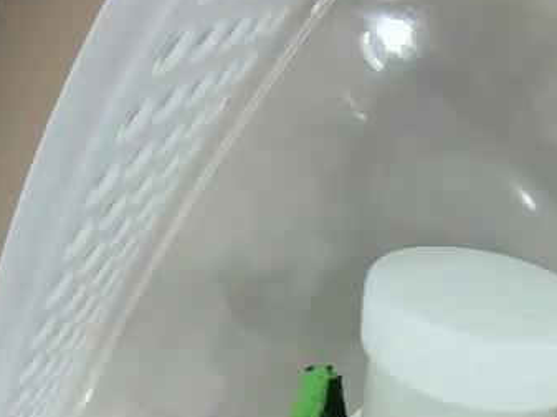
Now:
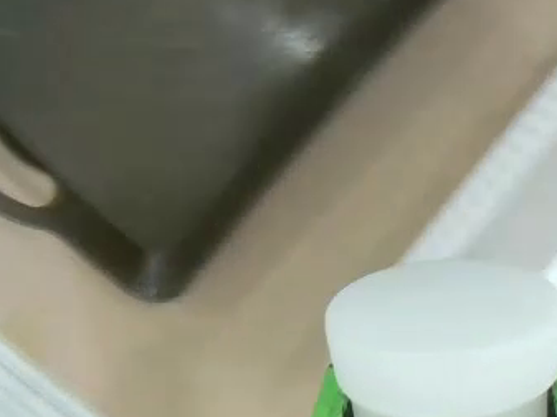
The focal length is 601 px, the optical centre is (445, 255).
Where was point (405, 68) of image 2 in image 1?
out of view
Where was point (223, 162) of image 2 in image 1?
out of view
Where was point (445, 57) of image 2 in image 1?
[54, 20]
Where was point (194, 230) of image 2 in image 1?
out of view
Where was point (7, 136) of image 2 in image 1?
out of view
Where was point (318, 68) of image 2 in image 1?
out of view
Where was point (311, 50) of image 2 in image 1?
out of view
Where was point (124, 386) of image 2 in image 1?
out of view
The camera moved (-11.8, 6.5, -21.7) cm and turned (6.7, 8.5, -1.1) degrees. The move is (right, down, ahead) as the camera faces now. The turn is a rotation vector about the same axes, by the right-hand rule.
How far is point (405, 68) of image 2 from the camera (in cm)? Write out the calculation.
In image 1: out of view, so can't triangulate
Depth ≈ 33.0 cm
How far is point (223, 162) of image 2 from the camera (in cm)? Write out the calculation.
In image 1: out of view, so can't triangulate
Depth ≈ 33.2 cm
